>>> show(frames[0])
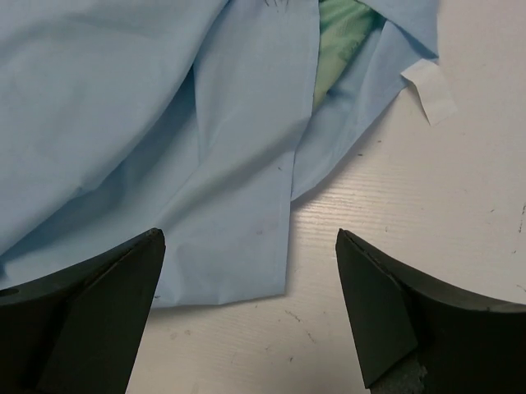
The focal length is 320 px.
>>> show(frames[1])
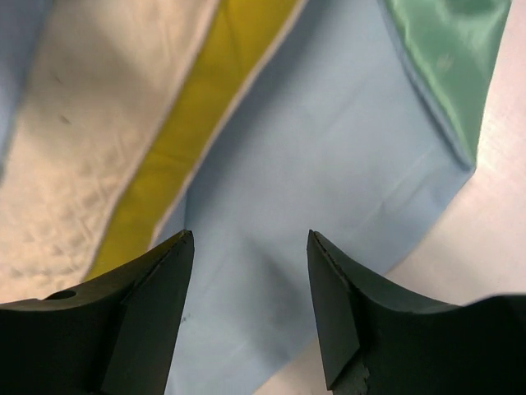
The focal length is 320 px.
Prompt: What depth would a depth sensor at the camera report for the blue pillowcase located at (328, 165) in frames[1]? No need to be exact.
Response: 207 mm

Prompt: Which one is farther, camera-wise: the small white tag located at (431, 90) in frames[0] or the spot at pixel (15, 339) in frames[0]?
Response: the small white tag located at (431, 90) in frames[0]

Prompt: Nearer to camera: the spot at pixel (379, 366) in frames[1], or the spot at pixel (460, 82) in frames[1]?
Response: the spot at pixel (379, 366) in frames[1]

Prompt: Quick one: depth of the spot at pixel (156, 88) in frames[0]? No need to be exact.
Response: 285 mm

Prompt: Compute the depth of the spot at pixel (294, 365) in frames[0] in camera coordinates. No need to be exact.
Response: 277 mm

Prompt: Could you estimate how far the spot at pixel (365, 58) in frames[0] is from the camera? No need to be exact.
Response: 309 mm

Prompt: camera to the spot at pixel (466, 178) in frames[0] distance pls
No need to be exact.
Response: 278 mm

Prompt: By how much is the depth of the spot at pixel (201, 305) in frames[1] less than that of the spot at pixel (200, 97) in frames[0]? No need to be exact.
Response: 56 mm

